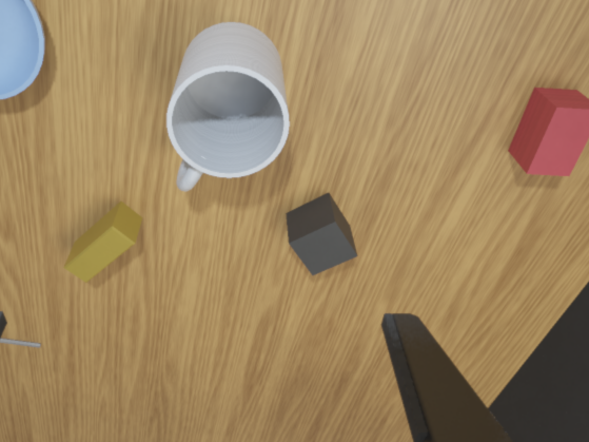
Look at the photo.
Measured from the camera, the spot at pixel (x=342, y=436) is 649 millimeters away.
Measured from the camera, the block at (x=320, y=234) is 403 millimeters away.
Measured from the camera, the mug at (x=228, y=104) is 372 millimeters away.
Measured from the camera, the spot at pixel (x=550, y=426) is 740 millimeters away.
Measured from the camera, the spot at pixel (x=496, y=100) is 392 millimeters away.
Measured from the camera, the spot at pixel (x=92, y=184) is 408 millimeters away.
